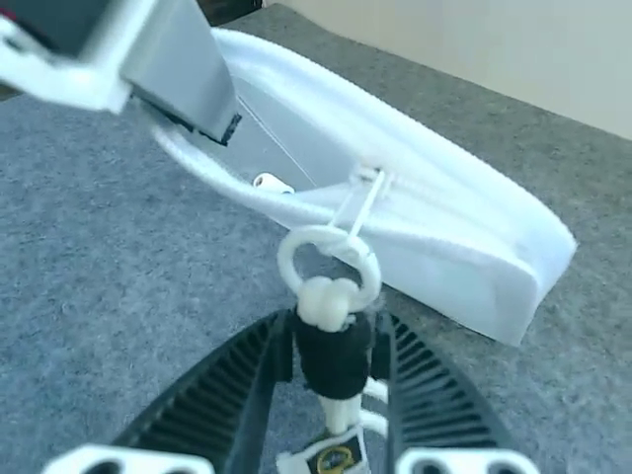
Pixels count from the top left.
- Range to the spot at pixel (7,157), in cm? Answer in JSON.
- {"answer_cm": 43.0}
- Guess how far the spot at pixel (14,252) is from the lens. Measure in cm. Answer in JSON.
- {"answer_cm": 33.9}
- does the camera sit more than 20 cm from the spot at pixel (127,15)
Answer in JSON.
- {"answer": false}
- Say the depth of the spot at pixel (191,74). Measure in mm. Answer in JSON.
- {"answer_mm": 114}
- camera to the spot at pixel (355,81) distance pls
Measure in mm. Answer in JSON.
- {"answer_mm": 511}
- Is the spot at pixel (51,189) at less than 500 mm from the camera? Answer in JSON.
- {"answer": true}
